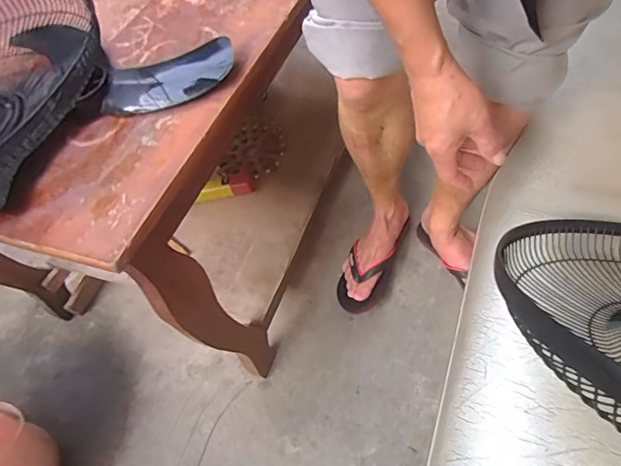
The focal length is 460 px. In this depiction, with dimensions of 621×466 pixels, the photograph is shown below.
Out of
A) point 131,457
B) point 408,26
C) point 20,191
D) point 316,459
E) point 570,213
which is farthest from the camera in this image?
point 131,457

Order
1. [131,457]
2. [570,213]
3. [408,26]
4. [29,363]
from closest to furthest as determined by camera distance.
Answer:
[408,26]
[570,213]
[131,457]
[29,363]

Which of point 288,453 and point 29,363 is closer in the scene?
point 288,453

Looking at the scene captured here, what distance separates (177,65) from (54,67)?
0.501 feet

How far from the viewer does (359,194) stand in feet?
3.62

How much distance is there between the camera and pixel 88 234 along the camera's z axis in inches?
21.96

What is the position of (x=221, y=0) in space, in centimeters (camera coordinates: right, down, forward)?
(-13.5, -37.7, 76.6)

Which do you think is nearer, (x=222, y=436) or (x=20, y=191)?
(x=20, y=191)

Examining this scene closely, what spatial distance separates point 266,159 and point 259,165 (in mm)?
19

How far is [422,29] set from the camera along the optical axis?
0.38 metres

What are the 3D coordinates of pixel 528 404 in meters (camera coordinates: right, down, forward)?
(0.219, 0.172, 0.440)

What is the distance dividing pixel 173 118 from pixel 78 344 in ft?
2.18

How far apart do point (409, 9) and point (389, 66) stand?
0.17 meters

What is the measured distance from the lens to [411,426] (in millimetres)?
819

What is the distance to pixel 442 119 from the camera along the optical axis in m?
0.42

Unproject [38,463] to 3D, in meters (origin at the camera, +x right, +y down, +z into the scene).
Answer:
(-0.441, 0.385, 0.927)

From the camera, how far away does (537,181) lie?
568mm

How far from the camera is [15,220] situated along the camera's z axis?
0.60 metres

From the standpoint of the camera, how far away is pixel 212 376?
38.26 inches

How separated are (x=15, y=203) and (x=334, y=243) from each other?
0.58 metres

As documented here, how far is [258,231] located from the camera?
969 millimetres

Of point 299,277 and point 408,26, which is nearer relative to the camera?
point 408,26

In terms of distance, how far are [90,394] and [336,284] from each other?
0.51 metres
